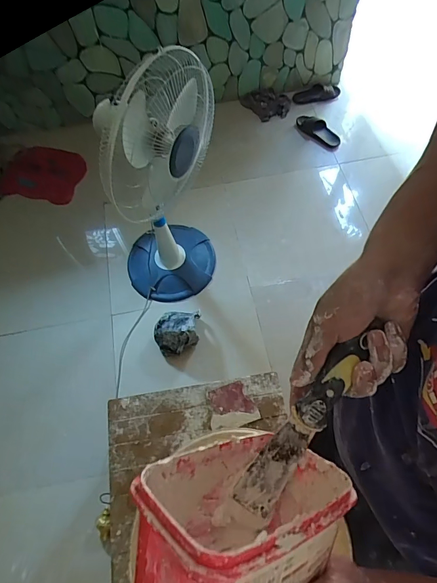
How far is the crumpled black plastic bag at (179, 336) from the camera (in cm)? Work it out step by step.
Edges: (153, 335), (198, 336)
Real size across the view ≈ 17.8 cm
Size in the image = √((198 − 153)² + (336 − 335)²) = 45 px
Focal length ≈ 370 px
Depth = focal length × real size / size in the image = 370 × 17.8 / 45 = 146.4 cm
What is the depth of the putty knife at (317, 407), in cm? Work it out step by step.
Edges: (376, 320), (254, 514)
Real size across the view ≈ 19.9 cm
Size in the image = √((376 − 254)² + (514 − 320)²) = 229 px
Depth = focal length × real size / size in the image = 370 × 19.9 / 229 = 32.2 cm
